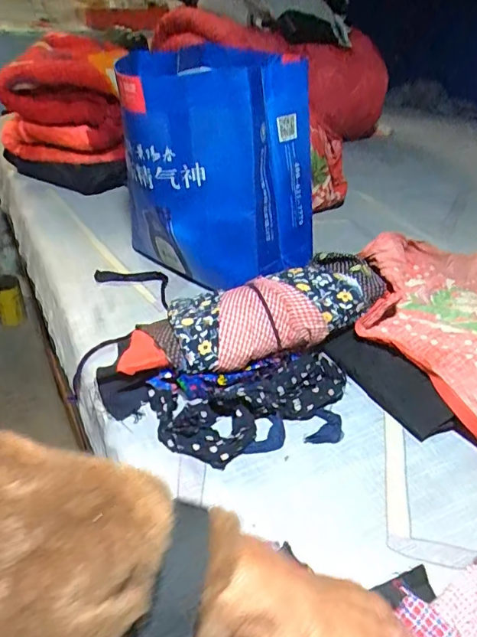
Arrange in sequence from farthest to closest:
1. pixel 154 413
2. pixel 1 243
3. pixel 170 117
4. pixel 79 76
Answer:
pixel 1 243, pixel 79 76, pixel 170 117, pixel 154 413

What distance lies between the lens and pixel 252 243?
705 mm

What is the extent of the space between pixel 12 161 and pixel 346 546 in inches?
38.17

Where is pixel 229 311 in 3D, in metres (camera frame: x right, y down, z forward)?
(-0.010, -0.008, 0.550)

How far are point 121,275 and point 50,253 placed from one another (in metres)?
0.167

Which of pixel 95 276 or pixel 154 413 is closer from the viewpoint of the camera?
pixel 154 413

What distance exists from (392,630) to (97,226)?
3.205 feet

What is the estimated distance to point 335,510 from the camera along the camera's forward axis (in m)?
0.445

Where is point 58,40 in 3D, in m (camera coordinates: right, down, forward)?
(-0.326, -0.502, 0.871)

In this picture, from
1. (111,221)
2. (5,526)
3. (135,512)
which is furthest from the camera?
(111,221)

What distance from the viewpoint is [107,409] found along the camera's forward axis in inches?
21.37

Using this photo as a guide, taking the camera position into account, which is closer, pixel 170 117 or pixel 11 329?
pixel 170 117

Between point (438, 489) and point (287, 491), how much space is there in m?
0.146

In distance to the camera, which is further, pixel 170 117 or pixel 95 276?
pixel 95 276

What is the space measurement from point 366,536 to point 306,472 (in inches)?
3.17

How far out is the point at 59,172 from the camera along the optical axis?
3.308 feet

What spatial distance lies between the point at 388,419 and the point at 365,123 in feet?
3.493

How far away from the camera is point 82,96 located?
0.907 metres

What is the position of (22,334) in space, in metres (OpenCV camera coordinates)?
(-0.749, 0.054, 1.667)

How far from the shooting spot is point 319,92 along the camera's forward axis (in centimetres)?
118.8

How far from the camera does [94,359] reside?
613 millimetres

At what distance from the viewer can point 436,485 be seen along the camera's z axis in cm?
46.9

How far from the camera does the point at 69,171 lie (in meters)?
1.008
